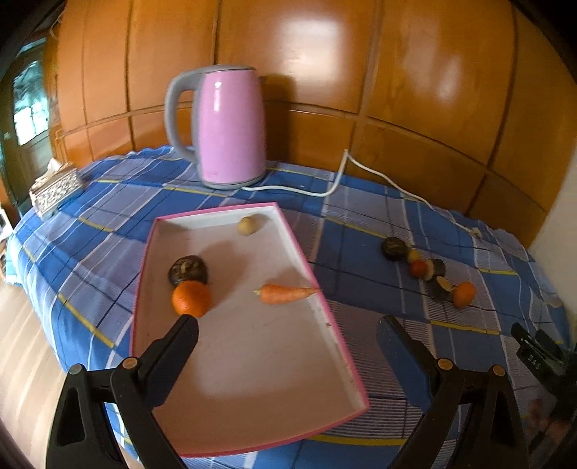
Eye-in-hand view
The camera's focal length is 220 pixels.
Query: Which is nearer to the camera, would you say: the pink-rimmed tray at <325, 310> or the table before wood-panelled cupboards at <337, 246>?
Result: pink-rimmed tray
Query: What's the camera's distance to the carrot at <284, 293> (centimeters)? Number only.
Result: 22.1
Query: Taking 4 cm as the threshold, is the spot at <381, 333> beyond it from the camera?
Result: Yes
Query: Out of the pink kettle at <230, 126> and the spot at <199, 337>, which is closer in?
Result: spot at <199, 337>
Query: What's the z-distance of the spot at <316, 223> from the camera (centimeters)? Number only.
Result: 34.9
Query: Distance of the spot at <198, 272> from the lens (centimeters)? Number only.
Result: 22.7
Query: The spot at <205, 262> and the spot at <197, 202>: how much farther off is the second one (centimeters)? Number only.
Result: 10.5
